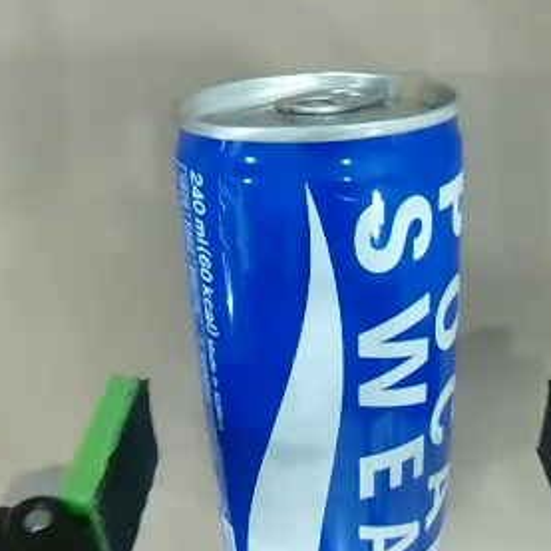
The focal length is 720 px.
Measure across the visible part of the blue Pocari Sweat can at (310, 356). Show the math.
Real size ≈ 4.7 cm
Edge pixels: (199, 356), (454, 356)
Apparent size = 454 − 199 = 255 px
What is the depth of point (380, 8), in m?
0.141
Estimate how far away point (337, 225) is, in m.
0.109
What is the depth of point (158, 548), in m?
0.200
